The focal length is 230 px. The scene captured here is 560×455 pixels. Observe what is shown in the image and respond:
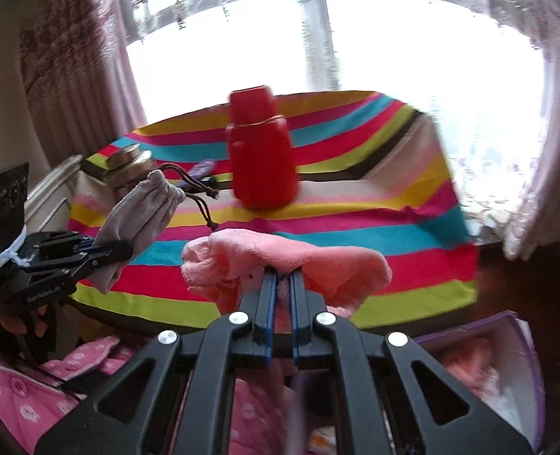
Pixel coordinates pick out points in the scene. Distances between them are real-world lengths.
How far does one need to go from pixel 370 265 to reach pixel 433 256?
0.26 meters

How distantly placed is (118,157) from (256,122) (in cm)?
30.9

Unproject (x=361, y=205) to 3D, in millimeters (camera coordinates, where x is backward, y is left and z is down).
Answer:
(-400, -146, -39)

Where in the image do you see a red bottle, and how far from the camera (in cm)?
(261, 153), 38.6 cm

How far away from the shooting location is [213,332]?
7.1cm

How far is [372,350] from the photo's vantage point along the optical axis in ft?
0.22

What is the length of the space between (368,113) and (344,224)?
308mm

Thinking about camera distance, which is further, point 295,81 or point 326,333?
point 295,81

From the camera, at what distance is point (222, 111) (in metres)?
0.62

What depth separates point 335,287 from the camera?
12.7 cm

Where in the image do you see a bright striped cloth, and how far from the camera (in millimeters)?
(357,210), 396 millimeters

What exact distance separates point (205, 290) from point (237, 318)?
0.226 feet

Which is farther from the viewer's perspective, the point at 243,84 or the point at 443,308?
the point at 243,84

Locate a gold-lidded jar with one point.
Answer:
(129, 165)

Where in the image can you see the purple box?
(524, 373)

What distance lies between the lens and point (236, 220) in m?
0.44

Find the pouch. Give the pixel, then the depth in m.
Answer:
(144, 217), 0.186 m

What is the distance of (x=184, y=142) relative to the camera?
0.63 metres

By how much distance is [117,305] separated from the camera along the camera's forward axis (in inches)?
11.68

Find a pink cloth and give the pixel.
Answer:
(288, 263)

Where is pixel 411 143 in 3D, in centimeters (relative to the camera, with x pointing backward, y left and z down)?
(-36.1, -24.2, -15.4)

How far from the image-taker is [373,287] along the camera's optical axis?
0.13 meters
